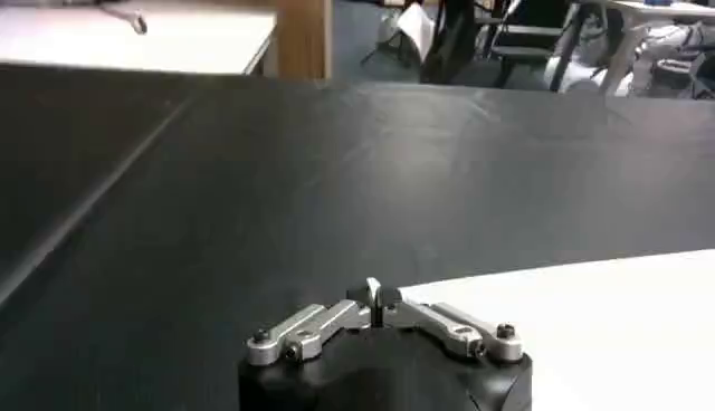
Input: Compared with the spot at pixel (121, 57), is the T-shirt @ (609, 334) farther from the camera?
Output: No.
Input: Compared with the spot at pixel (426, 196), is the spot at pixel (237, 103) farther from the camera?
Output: Yes.
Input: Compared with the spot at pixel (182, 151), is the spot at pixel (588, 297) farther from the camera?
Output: No.
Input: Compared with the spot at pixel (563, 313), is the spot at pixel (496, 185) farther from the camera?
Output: Yes.
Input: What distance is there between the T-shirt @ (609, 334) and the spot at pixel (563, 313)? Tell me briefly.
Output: Just about 0.025 m.
